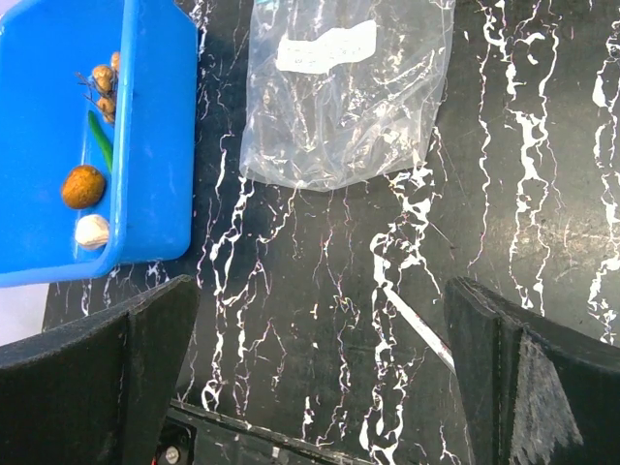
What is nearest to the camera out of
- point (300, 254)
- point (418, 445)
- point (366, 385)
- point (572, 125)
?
point (572, 125)

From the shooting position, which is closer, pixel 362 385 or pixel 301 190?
pixel 362 385

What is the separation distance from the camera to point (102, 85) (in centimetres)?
60.4

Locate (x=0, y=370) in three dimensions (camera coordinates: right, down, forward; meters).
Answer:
(-0.051, 0.023, 0.073)

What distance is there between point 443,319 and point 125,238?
12.41 inches

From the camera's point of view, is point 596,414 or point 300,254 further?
point 300,254

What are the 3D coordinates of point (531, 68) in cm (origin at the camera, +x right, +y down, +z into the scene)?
(19.5, -14.5, 35.5)

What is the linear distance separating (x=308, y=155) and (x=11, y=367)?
410 mm

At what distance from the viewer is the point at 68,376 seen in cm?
8.0

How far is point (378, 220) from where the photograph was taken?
0.412m

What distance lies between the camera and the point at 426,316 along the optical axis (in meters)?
0.373

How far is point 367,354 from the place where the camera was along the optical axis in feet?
1.305

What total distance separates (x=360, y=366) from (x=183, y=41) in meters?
0.460

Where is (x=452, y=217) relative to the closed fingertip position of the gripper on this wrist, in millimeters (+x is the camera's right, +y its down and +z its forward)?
(127, -32, 224)

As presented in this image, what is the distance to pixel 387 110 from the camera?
424mm

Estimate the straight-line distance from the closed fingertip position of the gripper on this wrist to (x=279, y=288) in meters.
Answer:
0.319

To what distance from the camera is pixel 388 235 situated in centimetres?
40.4

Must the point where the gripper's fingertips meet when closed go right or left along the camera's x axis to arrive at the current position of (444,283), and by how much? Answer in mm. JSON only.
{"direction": "right", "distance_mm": 117}

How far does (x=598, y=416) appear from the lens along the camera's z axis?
5.9 cm

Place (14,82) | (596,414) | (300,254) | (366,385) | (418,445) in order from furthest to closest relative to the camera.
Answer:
(14,82) → (300,254) → (366,385) → (418,445) → (596,414)

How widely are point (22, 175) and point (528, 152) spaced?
65.4cm

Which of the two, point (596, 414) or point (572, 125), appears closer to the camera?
point (596, 414)

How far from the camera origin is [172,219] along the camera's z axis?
0.511 metres

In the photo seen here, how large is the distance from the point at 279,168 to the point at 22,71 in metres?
0.442

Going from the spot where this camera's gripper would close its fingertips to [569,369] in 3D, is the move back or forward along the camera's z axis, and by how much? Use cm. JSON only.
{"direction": "back", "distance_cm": 8.2}

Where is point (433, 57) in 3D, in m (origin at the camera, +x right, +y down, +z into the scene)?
(0.122, -0.172, 0.406)

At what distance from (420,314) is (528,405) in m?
0.302
